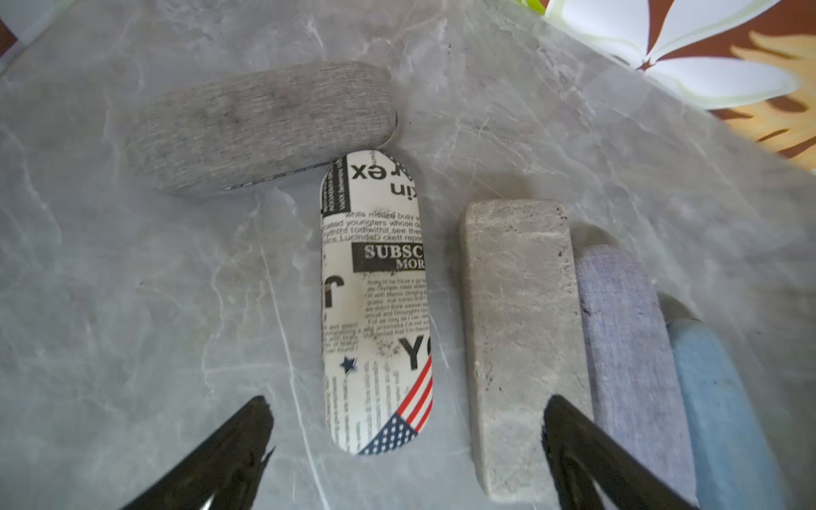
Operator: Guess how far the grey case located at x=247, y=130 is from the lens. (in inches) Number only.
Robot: 6.5
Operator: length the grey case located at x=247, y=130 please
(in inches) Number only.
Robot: 6.2
